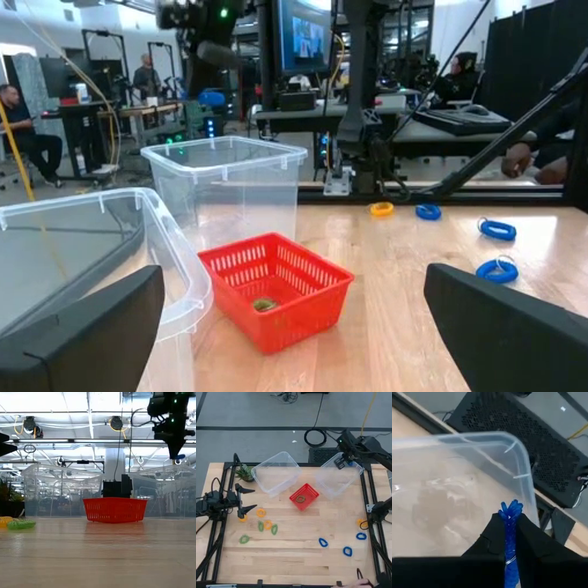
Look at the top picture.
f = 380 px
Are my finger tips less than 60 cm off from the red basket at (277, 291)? Yep
